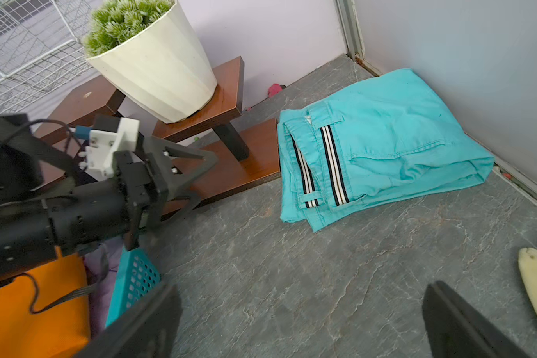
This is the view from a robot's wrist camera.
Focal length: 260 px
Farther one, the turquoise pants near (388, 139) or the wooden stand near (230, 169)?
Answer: wooden stand
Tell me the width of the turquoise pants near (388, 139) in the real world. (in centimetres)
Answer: 28.3
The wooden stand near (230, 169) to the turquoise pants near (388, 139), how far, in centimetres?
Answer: 30.3
